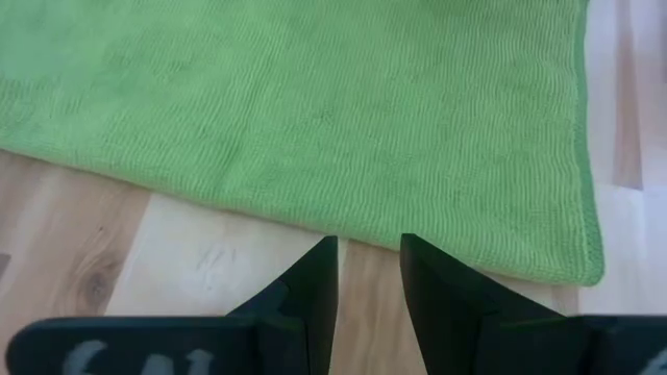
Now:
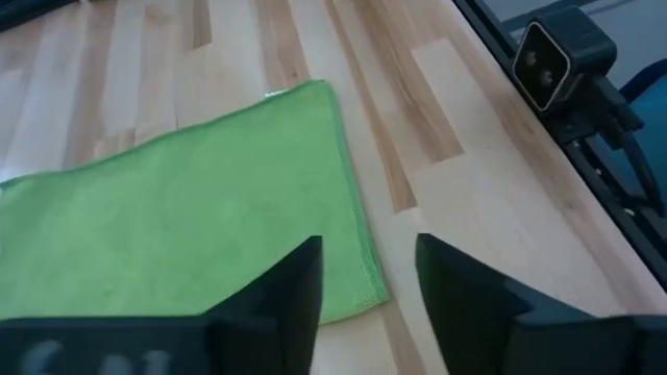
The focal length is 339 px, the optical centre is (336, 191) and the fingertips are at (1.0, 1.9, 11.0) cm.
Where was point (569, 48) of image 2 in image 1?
out of view
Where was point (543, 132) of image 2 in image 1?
out of view
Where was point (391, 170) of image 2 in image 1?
[624, 133]
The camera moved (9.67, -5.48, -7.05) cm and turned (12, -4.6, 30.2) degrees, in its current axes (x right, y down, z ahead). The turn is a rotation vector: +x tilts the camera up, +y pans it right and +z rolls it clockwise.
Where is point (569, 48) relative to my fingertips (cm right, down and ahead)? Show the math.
Match in image 1: out of view, so can't triangulate
Estimated depth ≈ 18.5 cm
Right of the camera ≈ 12.9 cm
Down from the camera ≈ -7.9 cm
From the fingertips = (right, down, depth) - fingertips = (12.9, -7.9, 18.5) - (1.0, 1.9, 11.0) = (11.9, -9.8, 7.5) cm
Between the fingers? no
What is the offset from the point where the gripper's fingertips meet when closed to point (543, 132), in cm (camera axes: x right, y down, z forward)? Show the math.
Match in image 1: out of view, so can't triangulate
Estimated depth ≈ 22.7 cm
Right of the camera = (x - centre x) * depth / focal length = (543 - 336) * 22.7 / 339 = 13.9 cm
Down from the camera = (y - centre y) * depth / focal length = (132 - 191) * 22.7 / 339 = -4.0 cm
From the fingertips = (right, down, depth) - fingertips = (13.9, -4.0, 22.7) - (1.0, 1.9, 11.0) = (12.9, -5.9, 11.7) cm
Between the fingers? no
